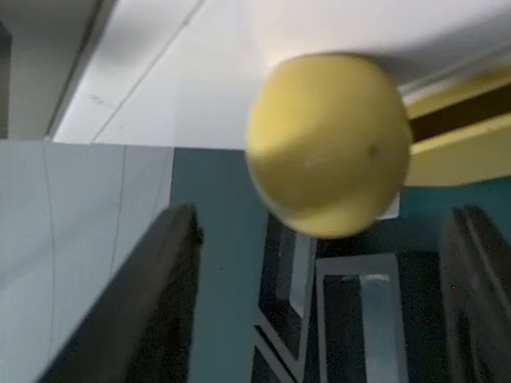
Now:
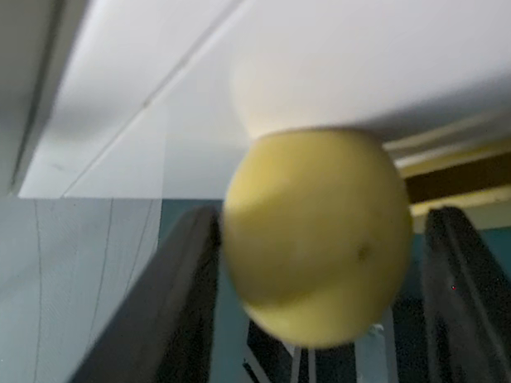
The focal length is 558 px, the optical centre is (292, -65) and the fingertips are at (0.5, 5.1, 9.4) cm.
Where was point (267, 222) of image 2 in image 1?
[289, 122]
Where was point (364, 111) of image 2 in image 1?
[373, 37]
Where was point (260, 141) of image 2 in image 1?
[278, 66]
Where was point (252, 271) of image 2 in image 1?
[271, 175]
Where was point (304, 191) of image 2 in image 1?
[319, 102]
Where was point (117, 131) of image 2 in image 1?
[157, 54]
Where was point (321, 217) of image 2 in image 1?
[335, 123]
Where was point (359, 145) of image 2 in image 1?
[367, 67]
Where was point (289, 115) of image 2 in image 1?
[306, 39]
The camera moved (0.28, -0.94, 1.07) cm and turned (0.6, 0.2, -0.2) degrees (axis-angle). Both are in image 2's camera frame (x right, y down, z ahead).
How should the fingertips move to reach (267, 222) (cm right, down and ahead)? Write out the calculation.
Match in image 1: (289, 122)
Lens distortion: small
Corrected for the turn = (289, 122) rotated by (-0.6, -0.2, 0.2) degrees = (286, 129)
Parallax in y = 129 - 222 = -93 px
Pixels from centre = 129 - (-65) = 194 px
Depth = (focal length · move down - pixels from centre · move ahead) / parallax = (558 · (-0.94) - 194 · 1.07) / (-93) = (-524.52 - 207.58) / (-93) = -732.1 / (-93) = 7.9 cm
Right of the camera ≈ -0.4 cm
Down from the camera ≈ 3.8 cm
Offset = (right, down, depth) - fingertips = (-0.4, 3.8, 7.9) - (0.5, 5.1, 9.4) = (-0.9, -1.3, -1.5) cm
Between the fingers? no
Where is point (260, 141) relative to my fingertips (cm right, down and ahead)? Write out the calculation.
Match in image 1: (278, 66)
Lens distortion: small
Corrected for the turn = (278, 66) rotated by (-0.6, -0.2, 0.2) degrees = (276, 72)
Parallax in y = 72 - 141 = -69 px
Pixels from centre = 72 - (-65) = 137 px
Depth = (focal length · move down - pixels from centre · move ahead) / parallax = (558 · (-0.94) - 137 · 1.07) / (-69) = (-524.52 - 146.59) / (-69) = -671.11 / (-69) = 9.7 cm
Right of the camera ≈ -0.6 cm
Down from the camera ≈ 3.4 cm
Offset = (right, down, depth) - fingertips = (-0.6, 3.4, 9.7) - (0.5, 5.1, 9.4) = (-1.1, -1.7, 0.3) cm
Between the fingers? maybe
